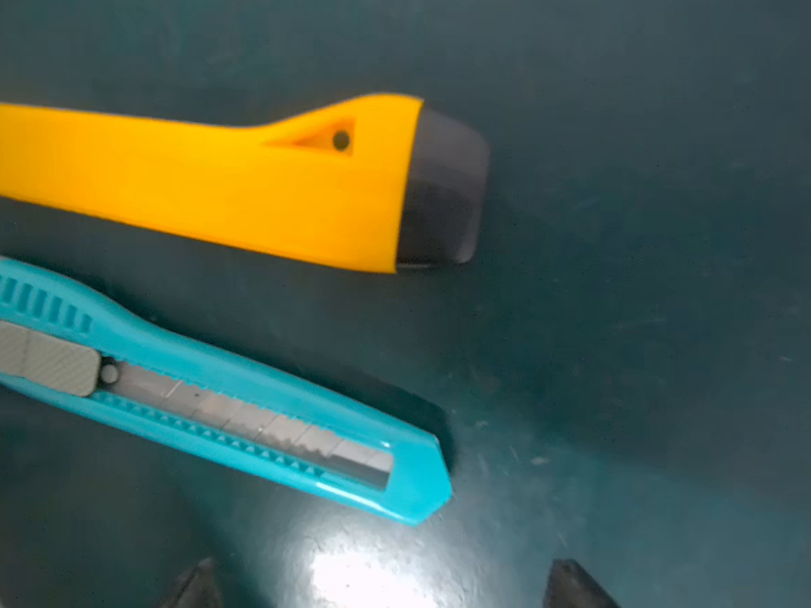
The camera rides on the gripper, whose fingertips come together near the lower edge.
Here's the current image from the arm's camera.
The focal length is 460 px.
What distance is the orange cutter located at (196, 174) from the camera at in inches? It's 4.8 inches away.
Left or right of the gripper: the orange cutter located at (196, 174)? The answer is left.
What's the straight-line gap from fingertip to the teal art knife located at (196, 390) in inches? 2.8 inches in a straight line.
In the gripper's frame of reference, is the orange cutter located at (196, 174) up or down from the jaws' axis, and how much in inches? Move 2.7 inches up.
